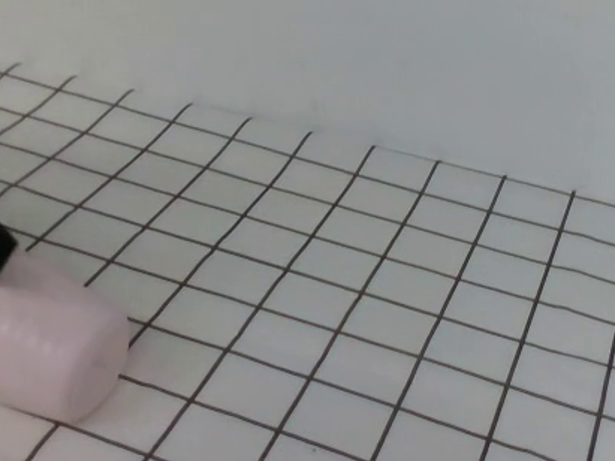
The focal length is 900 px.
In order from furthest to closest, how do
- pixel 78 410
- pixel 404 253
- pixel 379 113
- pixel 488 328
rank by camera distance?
pixel 379 113, pixel 404 253, pixel 488 328, pixel 78 410

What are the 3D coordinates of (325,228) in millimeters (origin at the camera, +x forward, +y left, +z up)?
(598, -12, 2)

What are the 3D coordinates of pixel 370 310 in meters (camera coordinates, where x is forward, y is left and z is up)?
(0.534, -0.037, -0.048)

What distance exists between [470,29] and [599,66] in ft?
0.282

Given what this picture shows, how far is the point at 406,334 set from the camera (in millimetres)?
518

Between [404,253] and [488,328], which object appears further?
[404,253]

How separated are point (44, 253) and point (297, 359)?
178 millimetres

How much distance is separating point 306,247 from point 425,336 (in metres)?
0.106

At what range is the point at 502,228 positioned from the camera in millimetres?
608

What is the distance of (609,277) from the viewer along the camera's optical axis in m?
0.571

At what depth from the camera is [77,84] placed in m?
0.730

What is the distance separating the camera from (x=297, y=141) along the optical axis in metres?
0.682

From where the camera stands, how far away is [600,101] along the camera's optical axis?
597 mm

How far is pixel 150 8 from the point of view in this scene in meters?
0.671

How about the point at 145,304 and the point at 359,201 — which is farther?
the point at 359,201

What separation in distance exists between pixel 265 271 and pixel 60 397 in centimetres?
16.8

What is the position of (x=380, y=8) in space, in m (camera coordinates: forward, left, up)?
(0.610, -0.049, 0.148)

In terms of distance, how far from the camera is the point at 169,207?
0.607 meters

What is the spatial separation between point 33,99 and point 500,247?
14.74 inches

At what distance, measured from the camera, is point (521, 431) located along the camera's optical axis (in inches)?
18.27

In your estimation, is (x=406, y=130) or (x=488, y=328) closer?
(x=488, y=328)

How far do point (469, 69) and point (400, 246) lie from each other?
132 mm

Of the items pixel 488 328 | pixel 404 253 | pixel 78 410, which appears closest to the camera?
pixel 78 410
